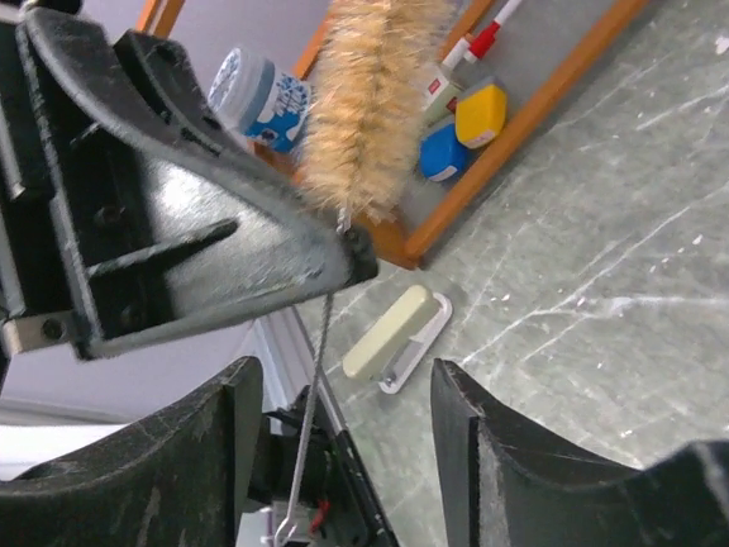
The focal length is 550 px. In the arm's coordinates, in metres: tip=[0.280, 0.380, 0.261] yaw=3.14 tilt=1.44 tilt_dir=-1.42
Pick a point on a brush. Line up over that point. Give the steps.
Brush: at (382, 38)
Spot straight below the gripper: (723, 482)
Error right in the picture ≈ 0.059 m, after correcting for the viewing angle (in raw pixels, the point is left of the landing spot)
Error up in the picture ≈ 0.045 m
Picture right, in the arm's axes = (cos(yaw), sin(yaw)) = (cos(3.14), sin(3.14)) = (-1.000, 0.002)
Picture up, in the arm's axes = (-sin(yaw), cos(yaw)) = (-0.002, -1.000)
Move = error right · picture right + error up · picture up = 0.059 · (-1.000, 0.002) + 0.045 · (-0.002, -1.000) = (-0.059, -0.045) m
New position = tip + move = (0.280, 0.380) + (-0.059, -0.045) = (0.221, 0.335) m
Length of the move = √((-0.059)² + (-0.045)²) = 0.074 m
Already lined up (within 0.02 m)? 0.074 ≥ 0.02, so no
